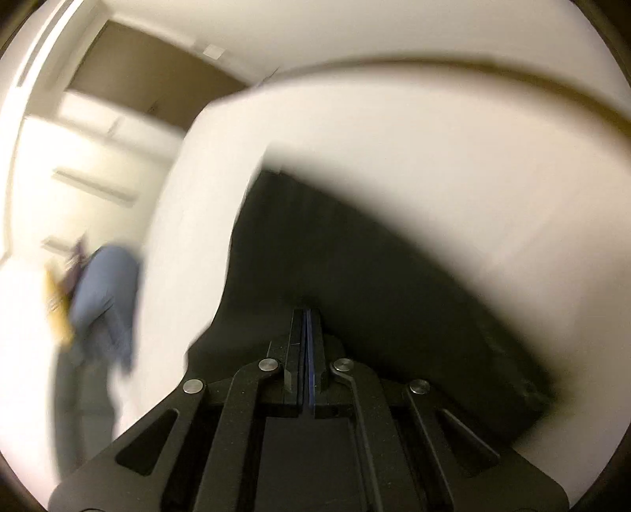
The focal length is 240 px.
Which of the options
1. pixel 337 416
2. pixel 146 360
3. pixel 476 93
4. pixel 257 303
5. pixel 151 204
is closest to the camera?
pixel 337 416

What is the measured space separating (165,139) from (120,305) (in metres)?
1.882

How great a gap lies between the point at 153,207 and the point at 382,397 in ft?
7.813

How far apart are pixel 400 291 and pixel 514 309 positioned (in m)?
0.055

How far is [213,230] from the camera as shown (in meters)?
0.296

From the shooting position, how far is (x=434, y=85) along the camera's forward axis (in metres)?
0.117

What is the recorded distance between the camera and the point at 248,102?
408 mm

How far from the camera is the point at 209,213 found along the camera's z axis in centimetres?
33.2

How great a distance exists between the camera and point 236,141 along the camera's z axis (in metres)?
0.354

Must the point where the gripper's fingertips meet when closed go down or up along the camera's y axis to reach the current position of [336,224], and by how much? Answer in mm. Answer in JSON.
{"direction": "up", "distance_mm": 54}

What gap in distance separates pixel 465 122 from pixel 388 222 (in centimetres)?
7.5

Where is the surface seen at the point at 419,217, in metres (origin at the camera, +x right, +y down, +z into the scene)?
(0.054, -0.018, 0.110)

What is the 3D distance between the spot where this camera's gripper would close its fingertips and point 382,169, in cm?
9.6

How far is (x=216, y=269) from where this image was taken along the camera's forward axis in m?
0.256

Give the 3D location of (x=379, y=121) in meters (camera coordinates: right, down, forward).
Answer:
(0.049, -0.091, 0.145)

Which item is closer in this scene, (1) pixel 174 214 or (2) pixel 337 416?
(2) pixel 337 416

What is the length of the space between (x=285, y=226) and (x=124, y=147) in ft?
7.423

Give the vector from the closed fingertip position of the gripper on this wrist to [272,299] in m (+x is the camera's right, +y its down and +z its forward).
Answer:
(-0.024, -0.007, 0.027)

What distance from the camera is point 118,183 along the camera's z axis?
62.95 inches

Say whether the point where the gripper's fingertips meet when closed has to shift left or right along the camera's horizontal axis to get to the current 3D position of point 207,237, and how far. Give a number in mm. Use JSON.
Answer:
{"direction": "left", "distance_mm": 137}

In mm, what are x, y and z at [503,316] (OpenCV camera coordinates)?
(76, 24, 70)

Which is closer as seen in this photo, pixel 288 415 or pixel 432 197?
pixel 288 415

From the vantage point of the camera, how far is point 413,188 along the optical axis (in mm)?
116

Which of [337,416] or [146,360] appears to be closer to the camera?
[337,416]

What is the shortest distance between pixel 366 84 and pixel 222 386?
225 mm

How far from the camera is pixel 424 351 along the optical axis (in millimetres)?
91

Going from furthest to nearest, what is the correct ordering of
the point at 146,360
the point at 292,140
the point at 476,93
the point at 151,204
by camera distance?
the point at 151,204
the point at 146,360
the point at 292,140
the point at 476,93
